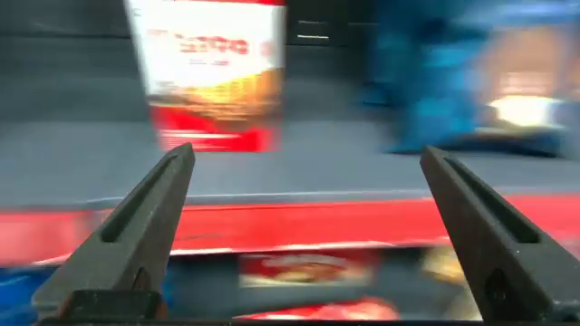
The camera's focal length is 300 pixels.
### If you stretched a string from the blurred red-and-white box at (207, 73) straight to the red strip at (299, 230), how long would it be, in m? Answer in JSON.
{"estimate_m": 0.151}

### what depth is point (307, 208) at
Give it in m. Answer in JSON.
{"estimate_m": 0.251}

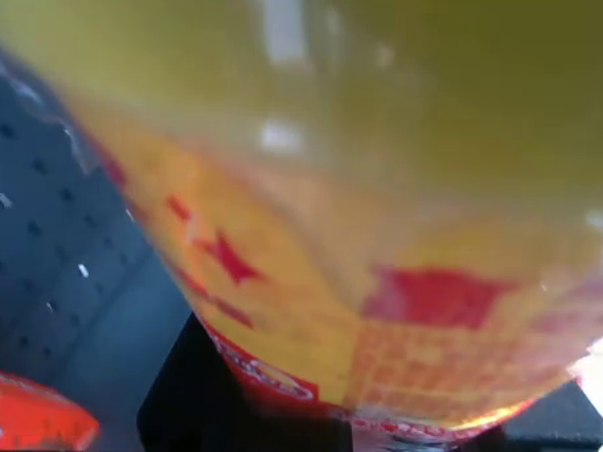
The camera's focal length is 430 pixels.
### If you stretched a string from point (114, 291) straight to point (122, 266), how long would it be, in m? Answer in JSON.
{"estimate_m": 0.018}

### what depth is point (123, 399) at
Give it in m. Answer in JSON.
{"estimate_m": 0.263}

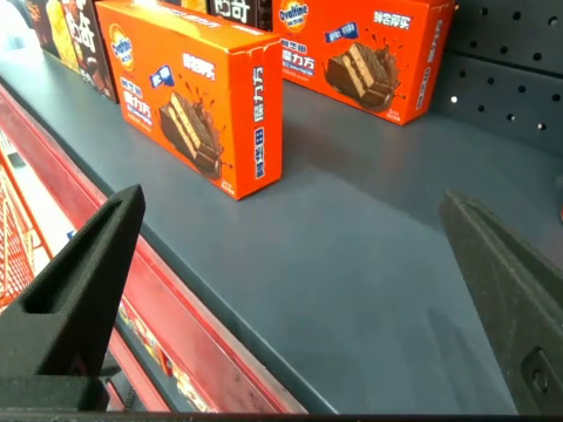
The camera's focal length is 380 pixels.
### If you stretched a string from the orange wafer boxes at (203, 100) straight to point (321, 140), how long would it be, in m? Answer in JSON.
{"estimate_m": 0.128}

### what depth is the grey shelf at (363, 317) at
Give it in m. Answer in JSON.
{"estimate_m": 0.199}

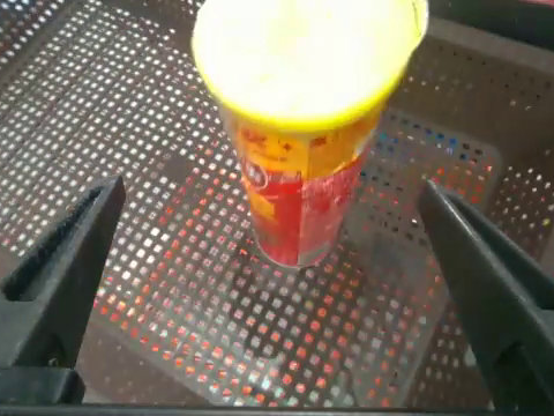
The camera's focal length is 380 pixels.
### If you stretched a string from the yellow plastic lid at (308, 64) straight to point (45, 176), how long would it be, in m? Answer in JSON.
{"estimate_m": 0.298}

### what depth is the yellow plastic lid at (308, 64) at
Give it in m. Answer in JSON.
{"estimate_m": 0.132}

